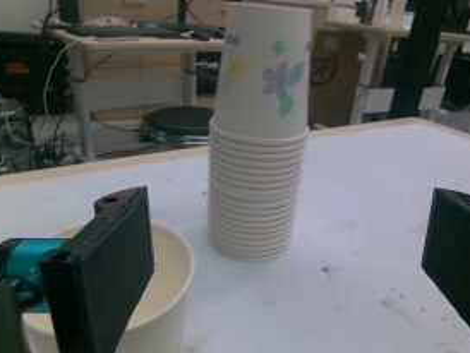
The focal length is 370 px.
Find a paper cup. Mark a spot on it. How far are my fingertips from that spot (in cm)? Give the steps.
Where the fingertips would meet: at (287, 230), depth ~ 11.4 cm
Paper cup: at (261, 95), depth ~ 23.4 cm
Ahead = object depth - fingertip depth = 23.4 - 11.4 = 12.0 cm
Right of the fingertips ~ -0.6 cm
Down from the fingertips ~ -7.7 cm
Straight-line distance = sqrt(ahead**2 + right**2 + down**2) = sqrt(12.0**2 + (-0.6)**2 + (-7.7)**2) = 14.3 cm
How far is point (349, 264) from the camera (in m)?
0.301
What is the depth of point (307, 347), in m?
0.225
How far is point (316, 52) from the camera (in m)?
2.473
